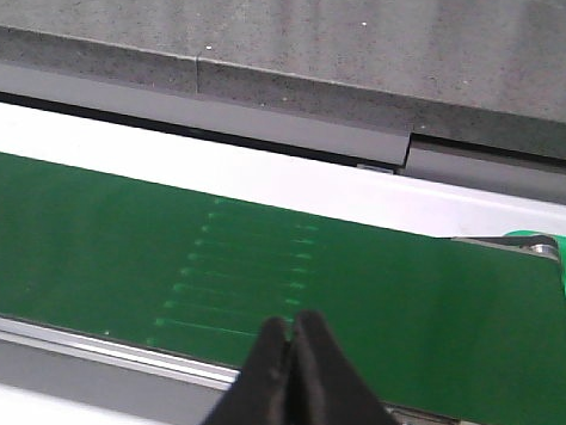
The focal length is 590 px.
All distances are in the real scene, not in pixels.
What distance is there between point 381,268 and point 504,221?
22.3cm

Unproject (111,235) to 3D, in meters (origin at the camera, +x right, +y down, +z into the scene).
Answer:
(-0.118, 0.016, 0.407)

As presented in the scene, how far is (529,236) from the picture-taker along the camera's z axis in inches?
17.47

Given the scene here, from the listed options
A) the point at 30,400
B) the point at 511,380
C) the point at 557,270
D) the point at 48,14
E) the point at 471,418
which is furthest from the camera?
the point at 48,14

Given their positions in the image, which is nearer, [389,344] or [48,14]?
[389,344]

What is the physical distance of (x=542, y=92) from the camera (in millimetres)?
583

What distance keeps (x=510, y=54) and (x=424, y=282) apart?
0.377m

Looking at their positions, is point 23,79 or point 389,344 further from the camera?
point 23,79

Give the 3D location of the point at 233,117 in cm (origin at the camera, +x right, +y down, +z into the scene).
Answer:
(-5.1, -9.9, 60.9)

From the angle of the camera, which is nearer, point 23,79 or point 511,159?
point 511,159

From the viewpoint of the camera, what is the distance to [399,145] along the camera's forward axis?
0.602m

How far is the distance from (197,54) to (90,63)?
115 millimetres

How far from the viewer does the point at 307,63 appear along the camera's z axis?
59.0cm

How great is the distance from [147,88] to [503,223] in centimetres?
38.5

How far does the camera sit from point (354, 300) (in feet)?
1.242

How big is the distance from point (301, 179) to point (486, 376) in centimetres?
30.3

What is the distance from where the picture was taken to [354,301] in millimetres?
378

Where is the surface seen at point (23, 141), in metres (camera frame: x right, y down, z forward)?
(-0.268, -0.074, 0.612)

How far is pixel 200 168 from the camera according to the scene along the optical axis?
0.602 metres

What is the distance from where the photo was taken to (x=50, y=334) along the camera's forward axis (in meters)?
0.348

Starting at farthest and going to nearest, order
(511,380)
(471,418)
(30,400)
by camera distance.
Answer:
1. (30,400)
2. (511,380)
3. (471,418)

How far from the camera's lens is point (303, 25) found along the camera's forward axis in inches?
26.40

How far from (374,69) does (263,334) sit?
52.5cm
